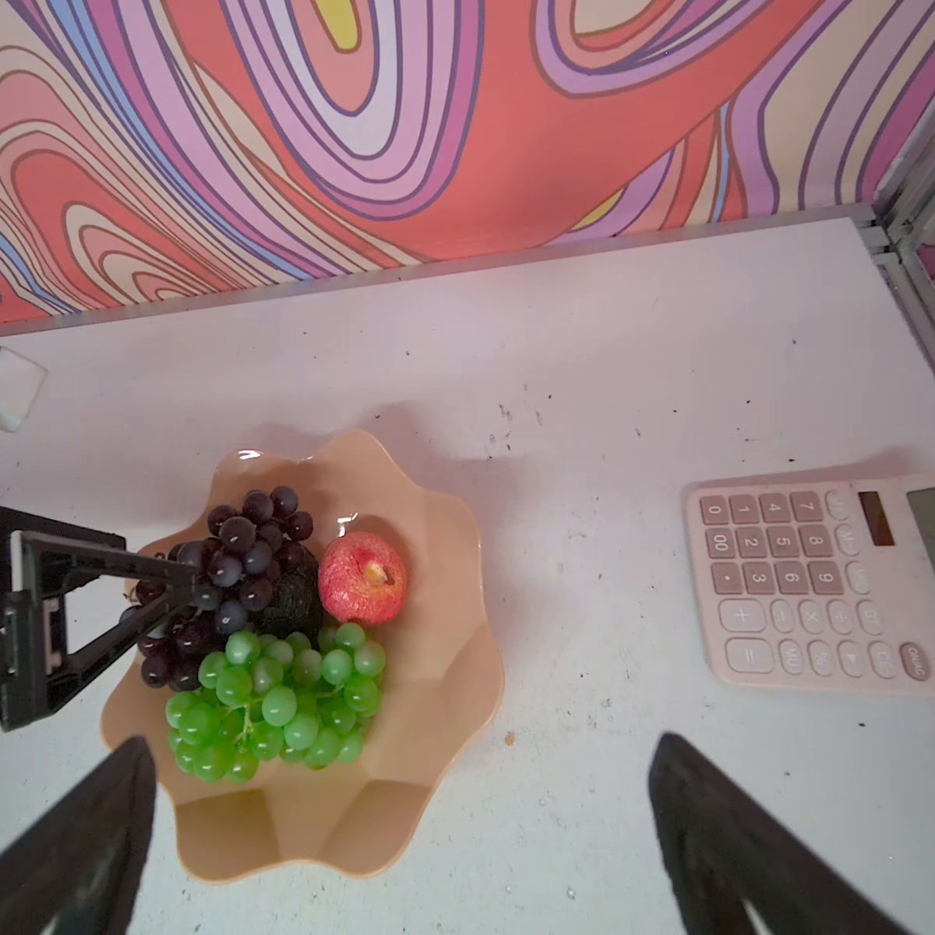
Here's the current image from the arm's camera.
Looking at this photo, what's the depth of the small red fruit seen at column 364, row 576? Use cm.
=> 34.3
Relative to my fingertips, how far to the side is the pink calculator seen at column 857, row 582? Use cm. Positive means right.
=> 27.8
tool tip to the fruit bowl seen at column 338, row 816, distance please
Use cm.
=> 25.2
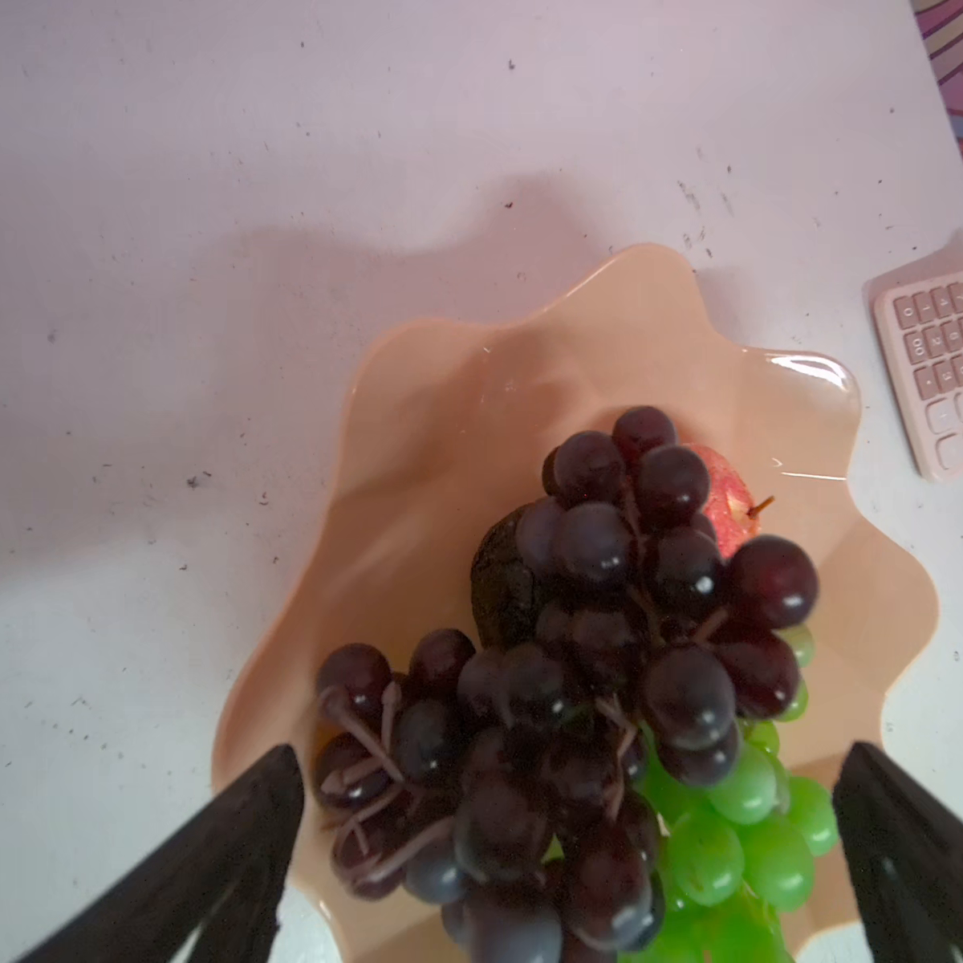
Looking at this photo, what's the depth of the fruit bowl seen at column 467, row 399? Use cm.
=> 18.3
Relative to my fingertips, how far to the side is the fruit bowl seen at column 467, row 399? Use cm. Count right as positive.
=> -3.2
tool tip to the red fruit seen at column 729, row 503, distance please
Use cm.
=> 13.1
